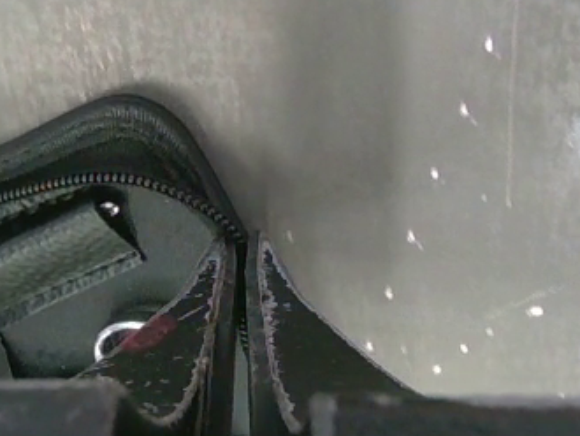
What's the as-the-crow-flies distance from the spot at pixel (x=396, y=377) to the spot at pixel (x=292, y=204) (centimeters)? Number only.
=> 4.9
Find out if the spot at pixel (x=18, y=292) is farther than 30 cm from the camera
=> no
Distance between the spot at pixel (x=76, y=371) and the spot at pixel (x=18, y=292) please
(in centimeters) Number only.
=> 2.9
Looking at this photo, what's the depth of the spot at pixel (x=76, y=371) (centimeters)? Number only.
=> 18.2
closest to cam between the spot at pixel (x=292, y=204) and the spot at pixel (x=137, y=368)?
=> spot at pixel (x=137, y=368)
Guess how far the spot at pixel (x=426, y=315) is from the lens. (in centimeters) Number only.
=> 15.6
